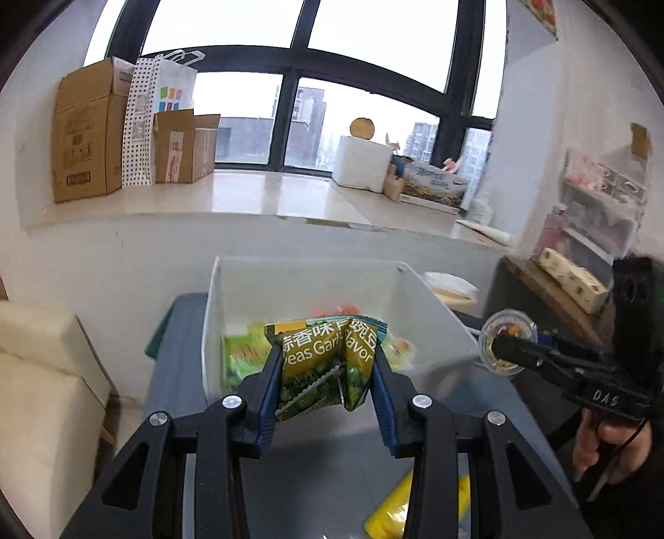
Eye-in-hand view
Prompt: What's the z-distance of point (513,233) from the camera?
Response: 668 mm

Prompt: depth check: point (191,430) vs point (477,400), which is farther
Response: Point (477,400)

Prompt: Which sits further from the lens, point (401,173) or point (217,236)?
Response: Point (401,173)

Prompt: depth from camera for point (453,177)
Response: 794 mm

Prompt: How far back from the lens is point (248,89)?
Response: 705 mm

